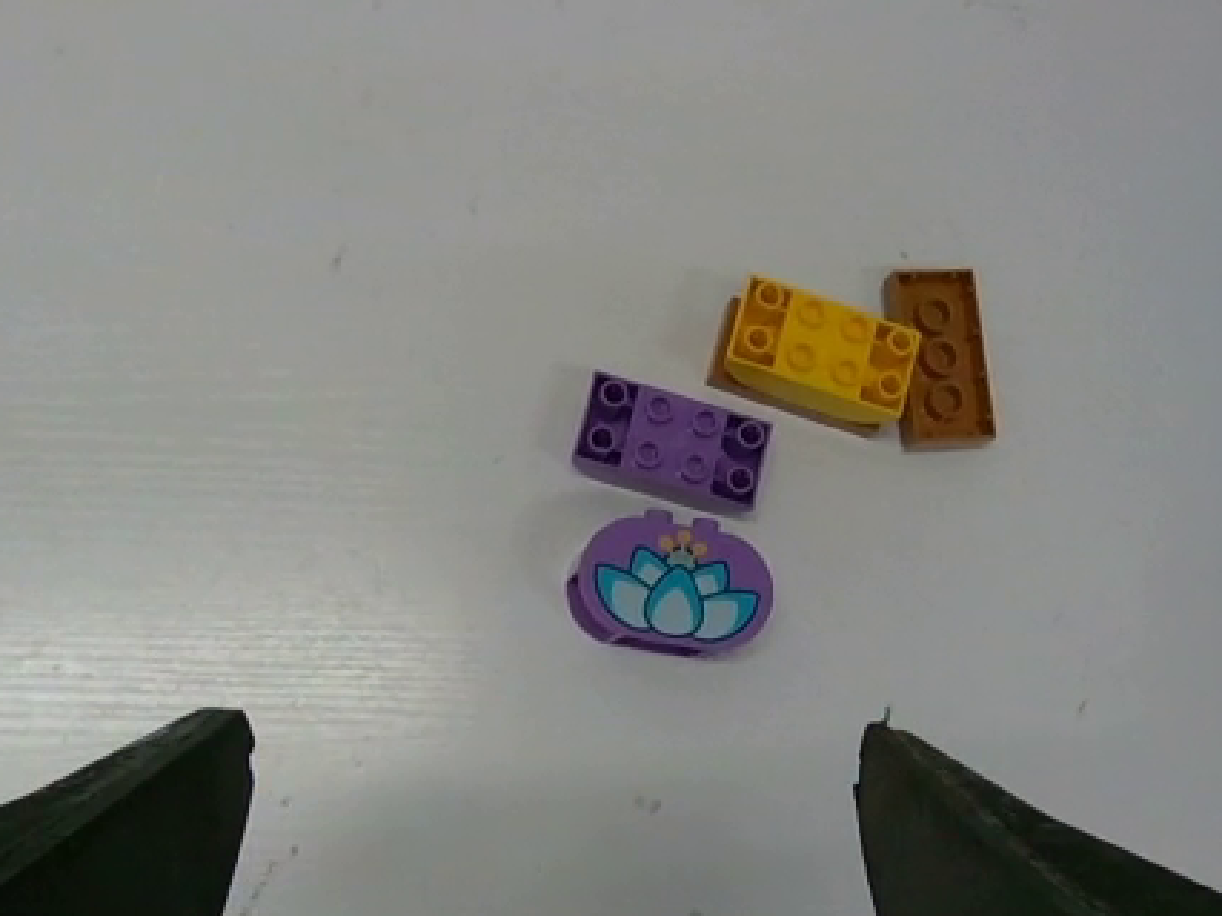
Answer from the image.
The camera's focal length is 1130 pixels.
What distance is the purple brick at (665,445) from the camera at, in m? around 0.371 metres
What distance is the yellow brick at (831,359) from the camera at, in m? around 0.374 metres
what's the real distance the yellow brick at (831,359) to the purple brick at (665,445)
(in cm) around 6.3 centimetres
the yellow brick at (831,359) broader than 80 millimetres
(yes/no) no
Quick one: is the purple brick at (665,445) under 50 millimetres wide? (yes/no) yes
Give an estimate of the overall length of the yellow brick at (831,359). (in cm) around 6.2 centimetres
